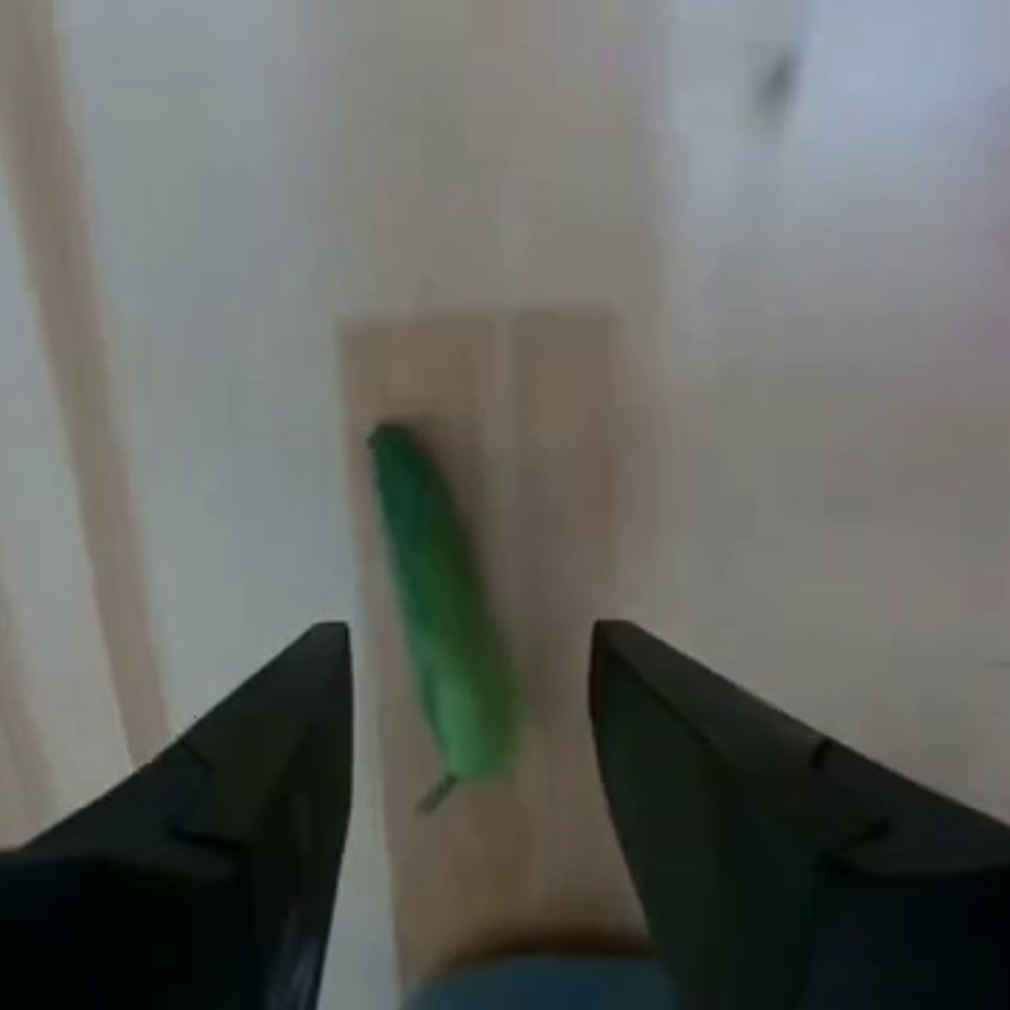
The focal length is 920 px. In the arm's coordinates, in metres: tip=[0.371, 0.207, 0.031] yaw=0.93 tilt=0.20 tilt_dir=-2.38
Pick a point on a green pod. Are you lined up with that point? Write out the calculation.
Green pod: at (467, 685)
Where the gripper would land: (498, 581)
Offset right in the image ≈ -0.004 m
Offset up in the image ≈ -0.015 m
Image right, in the arm's axes = (cos(yaw), sin(yaw)) = (cos(0.93), sin(0.93)) = (0.598, 0.802)
Image up, in the arm's axes = (-sin(yaw), cos(yaw)) = (-0.802, 0.598)
Move = offset right * image right + offset up * image up = -0.004 * (0.598, 0.802) + (-0.015) * (-0.802, 0.598) = (0.010, -0.012) m
New position = tip + move = (0.371, 0.207) + (0.010, -0.012) = (0.381, 0.195) m
Distance to move = sqrt(0.010^2 + (-0.012)^2) = 0.016 m
Lined up (within 0.02 m)? 0.016 < 0.02, so yes
